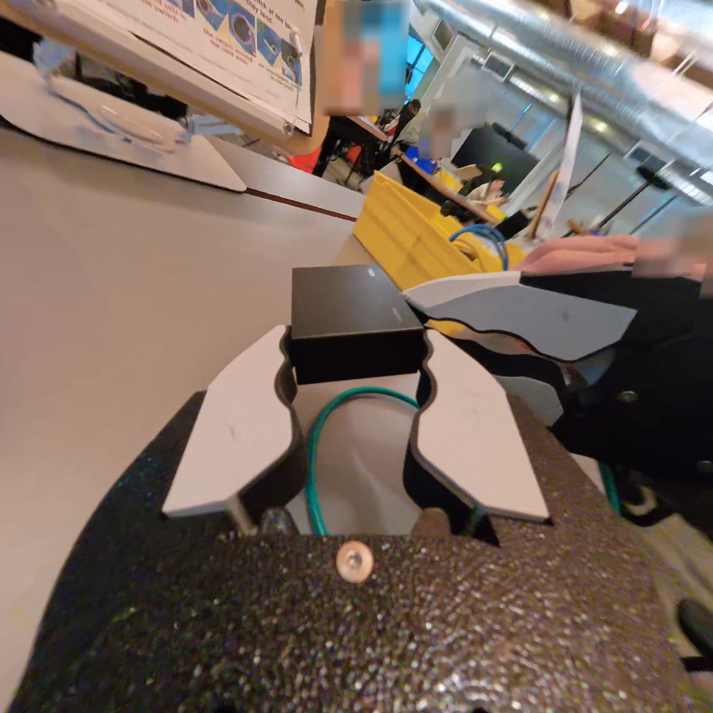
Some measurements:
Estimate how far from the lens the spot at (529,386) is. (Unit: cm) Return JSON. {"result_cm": 14.2}
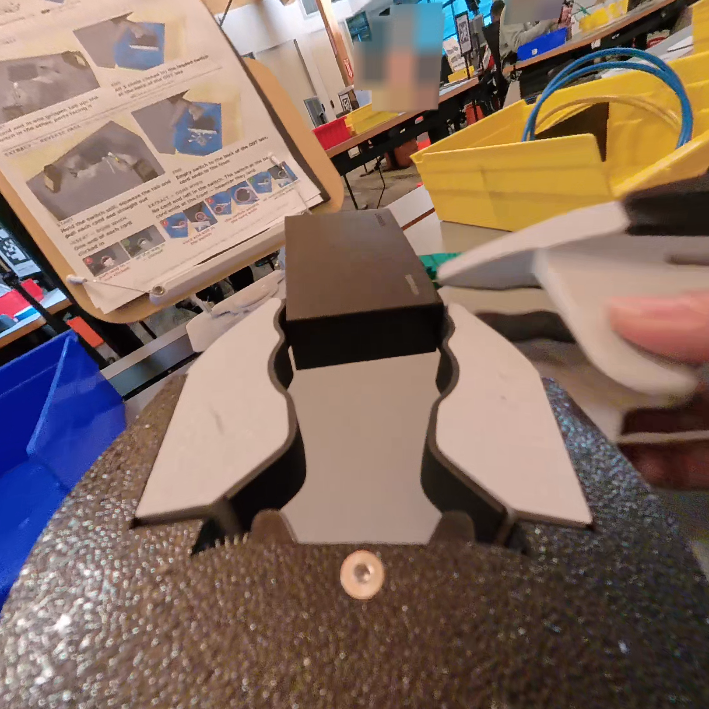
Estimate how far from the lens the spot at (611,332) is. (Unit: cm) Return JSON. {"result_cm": 8.9}
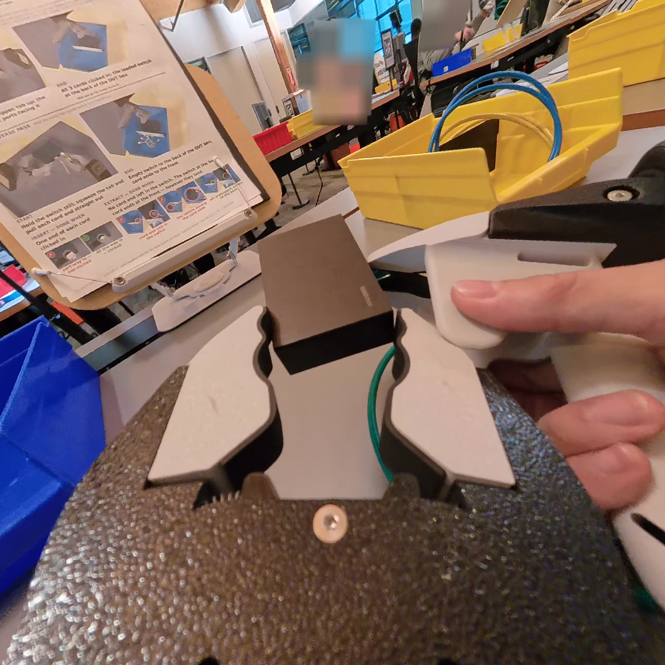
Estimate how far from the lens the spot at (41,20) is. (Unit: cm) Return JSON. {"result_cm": 35.0}
